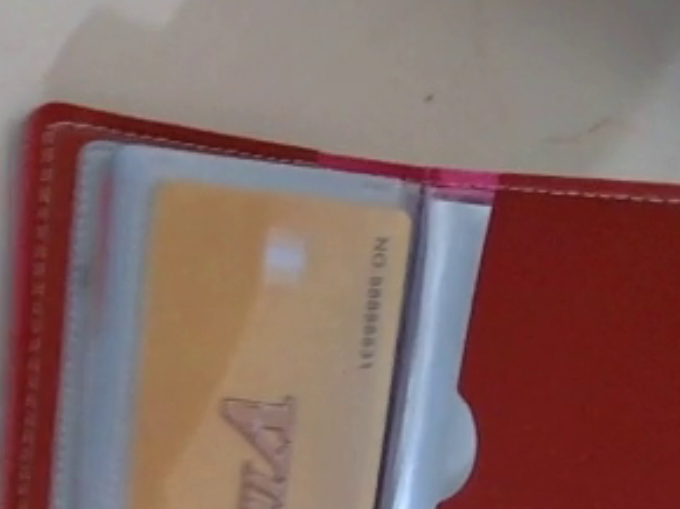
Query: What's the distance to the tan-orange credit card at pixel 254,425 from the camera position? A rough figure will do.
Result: ~0.16 m.
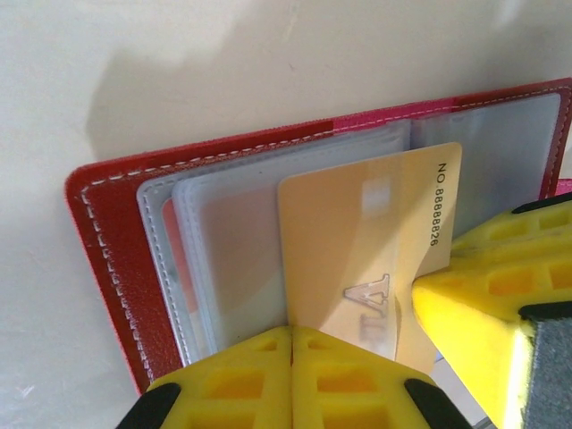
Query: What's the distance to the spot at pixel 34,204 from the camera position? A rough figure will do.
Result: ~0.06 m.
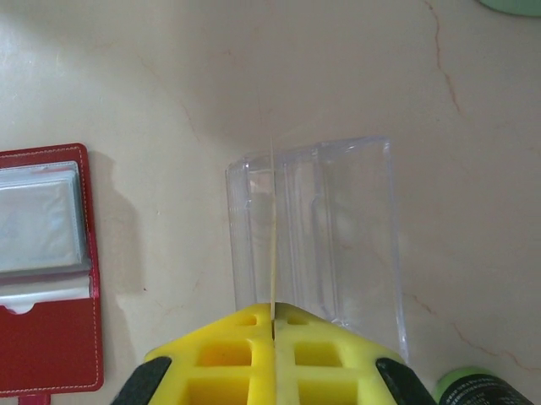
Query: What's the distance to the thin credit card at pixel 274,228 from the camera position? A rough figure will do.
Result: ~0.21 m.
